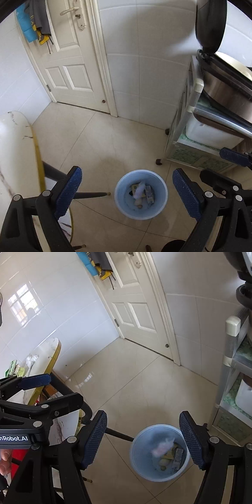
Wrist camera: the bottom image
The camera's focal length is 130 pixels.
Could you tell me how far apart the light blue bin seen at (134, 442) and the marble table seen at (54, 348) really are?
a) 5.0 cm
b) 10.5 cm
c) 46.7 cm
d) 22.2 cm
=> c
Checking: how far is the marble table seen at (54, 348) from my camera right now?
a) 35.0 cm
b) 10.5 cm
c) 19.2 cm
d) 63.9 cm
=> a
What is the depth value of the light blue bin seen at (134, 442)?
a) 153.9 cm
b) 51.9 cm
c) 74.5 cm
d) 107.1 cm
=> b
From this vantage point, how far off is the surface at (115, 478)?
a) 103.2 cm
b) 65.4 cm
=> b
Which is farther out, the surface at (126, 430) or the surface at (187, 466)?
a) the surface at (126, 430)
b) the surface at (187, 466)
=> a
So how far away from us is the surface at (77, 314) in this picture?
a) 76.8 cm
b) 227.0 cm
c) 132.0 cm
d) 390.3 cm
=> c
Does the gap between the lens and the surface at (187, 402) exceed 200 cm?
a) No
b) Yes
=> a
